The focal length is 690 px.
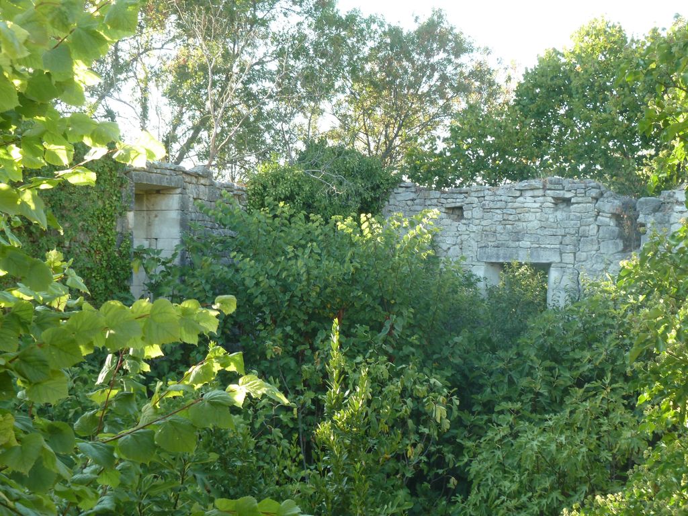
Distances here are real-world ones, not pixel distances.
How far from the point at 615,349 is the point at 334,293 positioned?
214 centimetres

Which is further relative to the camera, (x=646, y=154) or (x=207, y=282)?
(x=646, y=154)

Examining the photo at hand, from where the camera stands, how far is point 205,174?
25.0ft

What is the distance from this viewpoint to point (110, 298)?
240 inches

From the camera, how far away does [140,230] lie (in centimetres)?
746

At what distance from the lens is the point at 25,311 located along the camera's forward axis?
1.28 meters

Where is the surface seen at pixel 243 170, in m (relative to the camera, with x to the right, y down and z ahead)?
(-2.44, -2.13, 16.83)

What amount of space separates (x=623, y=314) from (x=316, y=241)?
2.71 metres

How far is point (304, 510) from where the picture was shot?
3244mm

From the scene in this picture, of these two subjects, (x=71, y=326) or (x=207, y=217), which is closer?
(x=71, y=326)

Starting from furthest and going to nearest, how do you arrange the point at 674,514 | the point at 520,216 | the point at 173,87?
the point at 173,87, the point at 520,216, the point at 674,514

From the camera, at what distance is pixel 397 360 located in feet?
17.3

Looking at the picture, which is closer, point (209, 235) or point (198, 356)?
point (198, 356)

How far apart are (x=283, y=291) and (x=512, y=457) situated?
2308mm

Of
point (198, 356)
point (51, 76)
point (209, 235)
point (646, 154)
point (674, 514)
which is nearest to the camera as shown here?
point (51, 76)

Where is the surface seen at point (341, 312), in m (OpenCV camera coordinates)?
(-0.02, 0.44, 5.55)

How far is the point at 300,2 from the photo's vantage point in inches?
661

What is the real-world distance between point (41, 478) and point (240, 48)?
15.2 meters

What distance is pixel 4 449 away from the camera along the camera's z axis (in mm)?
1109

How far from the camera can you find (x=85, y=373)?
426 cm

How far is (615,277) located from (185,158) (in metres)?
12.6

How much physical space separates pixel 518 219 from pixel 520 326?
11.7 feet

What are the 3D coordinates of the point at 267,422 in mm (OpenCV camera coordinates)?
(-541, 1155, 4871)
